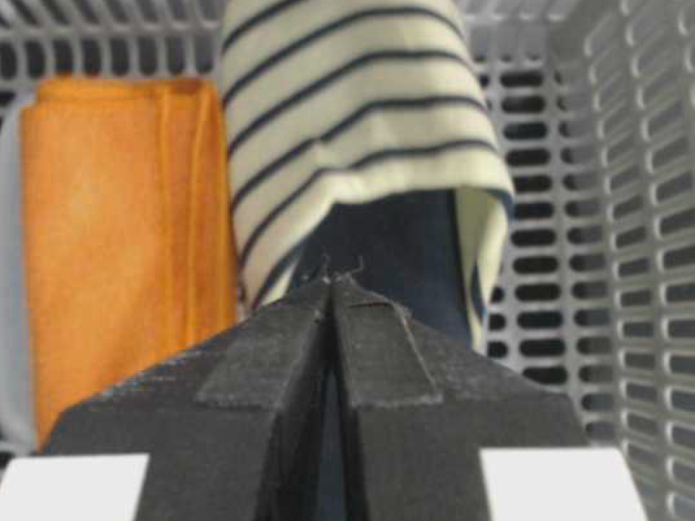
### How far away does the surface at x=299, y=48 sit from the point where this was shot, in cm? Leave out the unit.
30.2

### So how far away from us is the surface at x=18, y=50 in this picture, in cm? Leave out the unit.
41.8

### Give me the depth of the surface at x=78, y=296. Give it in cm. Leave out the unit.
32.6

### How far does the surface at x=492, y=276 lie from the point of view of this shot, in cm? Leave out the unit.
31.3

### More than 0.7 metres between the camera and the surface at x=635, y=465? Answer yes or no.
no

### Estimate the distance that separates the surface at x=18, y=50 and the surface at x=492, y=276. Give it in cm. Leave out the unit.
27.0

